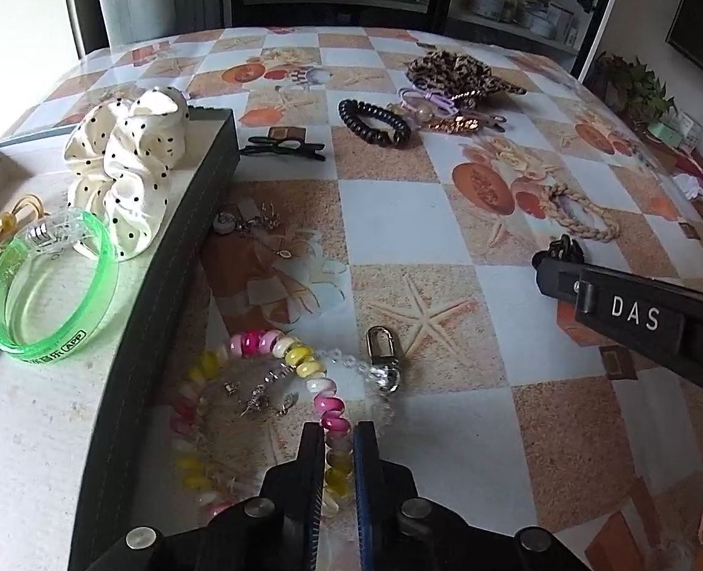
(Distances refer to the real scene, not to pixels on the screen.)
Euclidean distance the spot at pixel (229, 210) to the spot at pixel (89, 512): 16.0 cm
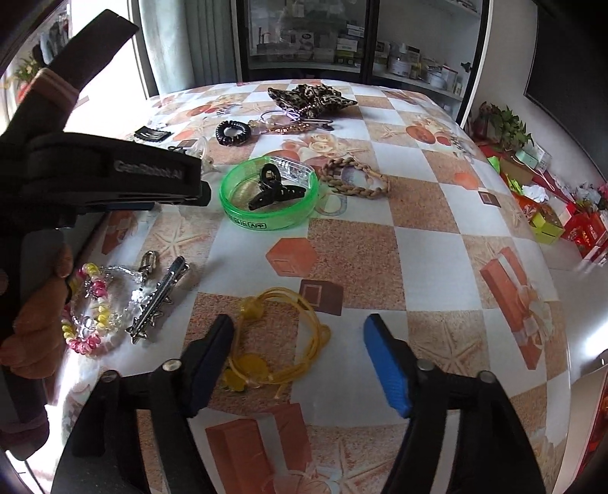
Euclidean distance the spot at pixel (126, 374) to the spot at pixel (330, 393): 12.1 cm
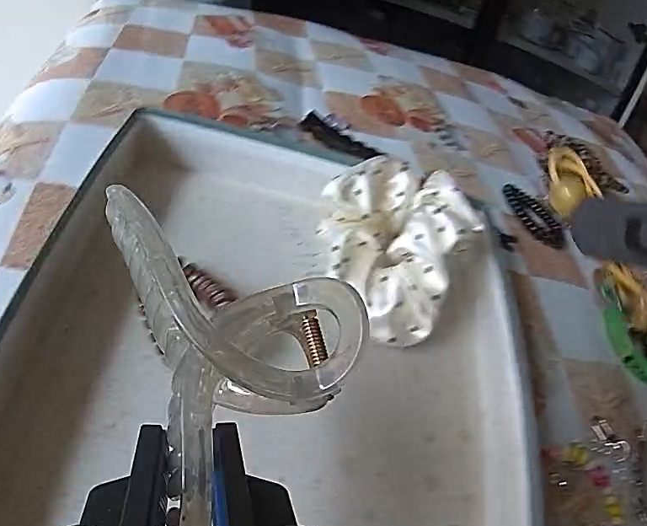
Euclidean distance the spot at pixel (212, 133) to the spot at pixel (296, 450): 17.5 cm
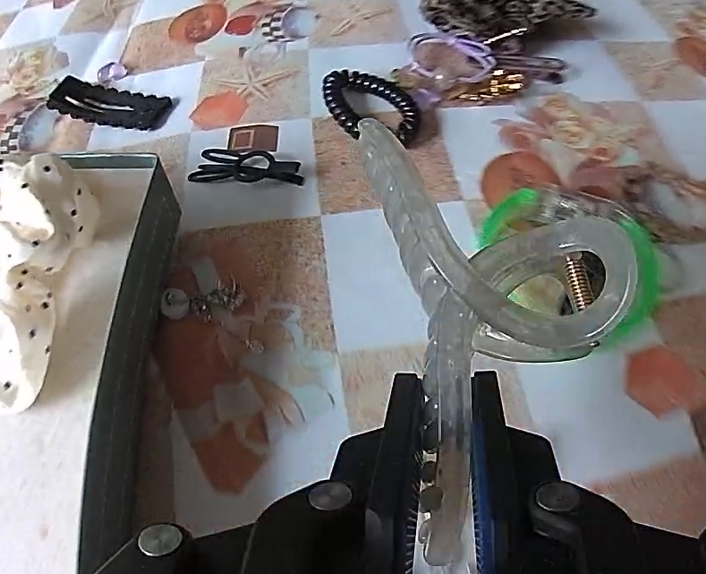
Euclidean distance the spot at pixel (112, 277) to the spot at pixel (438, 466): 15.9 cm
